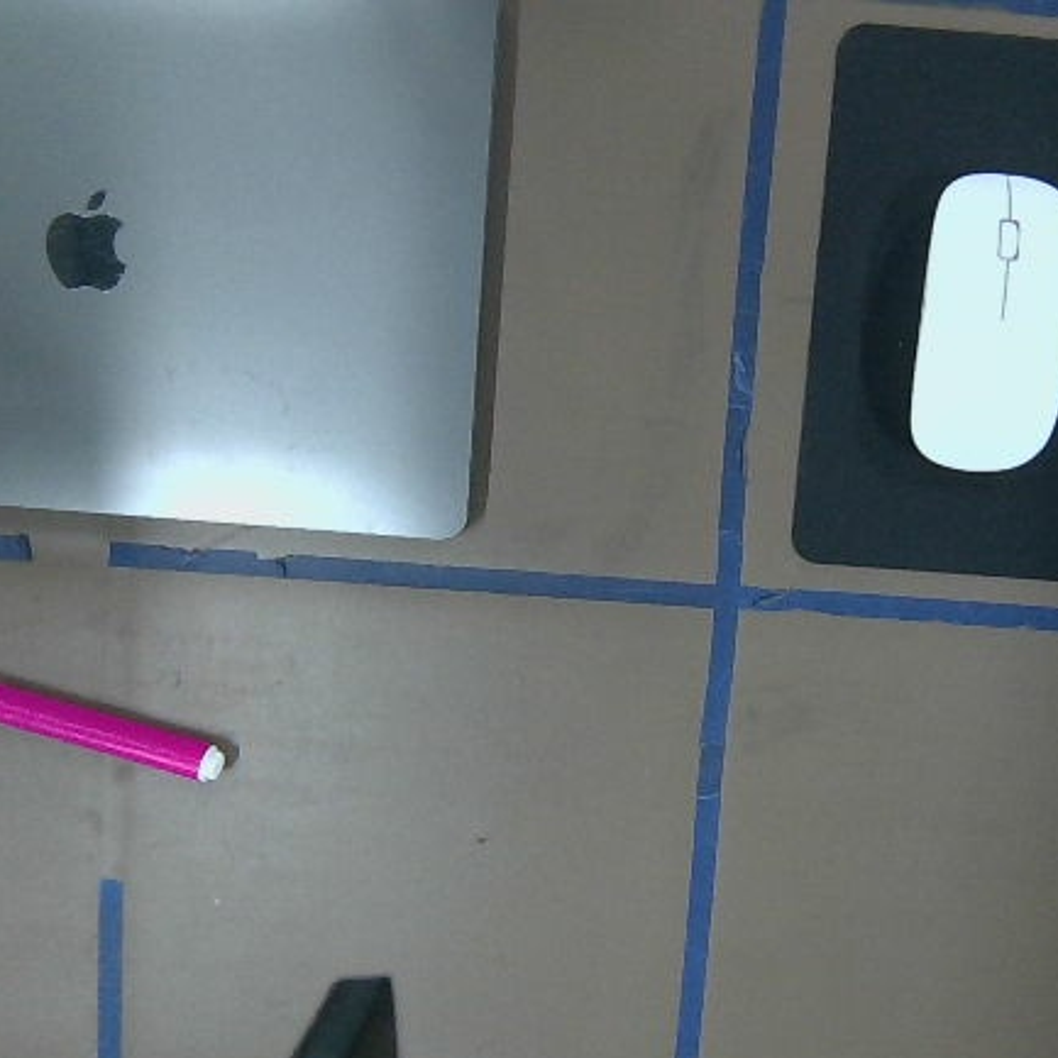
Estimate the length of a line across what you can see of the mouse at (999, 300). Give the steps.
Physical span: about 11.0 cm
Edges: (977, 470), (1016, 177)
Span in the image = sqrt((1016 - 977)^2 + (470 - 177)^2) = 296 px
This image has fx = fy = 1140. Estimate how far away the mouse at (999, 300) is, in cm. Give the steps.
Depth = focal length * physical span / span in the image = 1140 * 11.0 / 296 = 42.4 cm
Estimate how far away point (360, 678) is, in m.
0.466
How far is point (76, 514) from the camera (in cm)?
45.6
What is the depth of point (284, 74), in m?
0.429
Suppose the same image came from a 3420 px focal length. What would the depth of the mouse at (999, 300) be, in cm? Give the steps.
Depth = focal length * physical span / span in the image = 3420 * 11.0 / 296 = 127.1 cm
